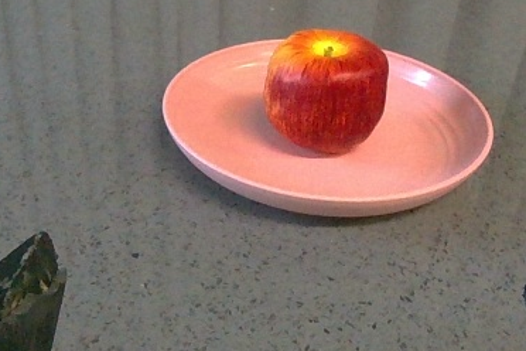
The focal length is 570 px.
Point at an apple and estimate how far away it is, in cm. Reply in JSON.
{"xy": [325, 81], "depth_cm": 29.8}
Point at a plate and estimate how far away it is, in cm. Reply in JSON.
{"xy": [433, 137], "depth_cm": 35.0}
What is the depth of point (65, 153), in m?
0.343
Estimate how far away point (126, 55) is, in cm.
47.4
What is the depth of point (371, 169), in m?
0.326
